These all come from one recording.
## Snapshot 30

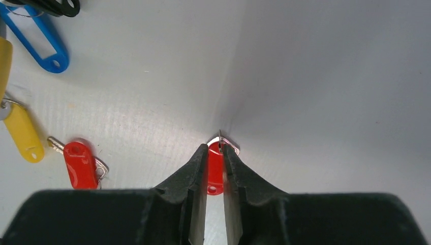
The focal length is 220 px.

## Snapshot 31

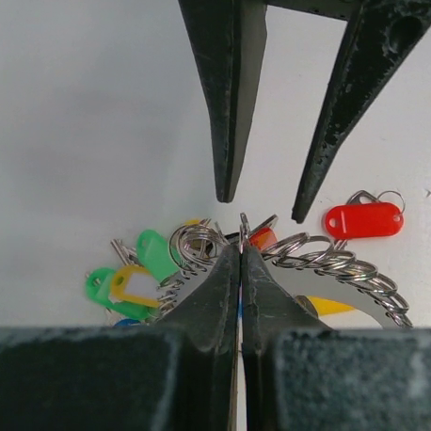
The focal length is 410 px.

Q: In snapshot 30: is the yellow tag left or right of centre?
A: Left.
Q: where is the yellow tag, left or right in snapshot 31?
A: Left.
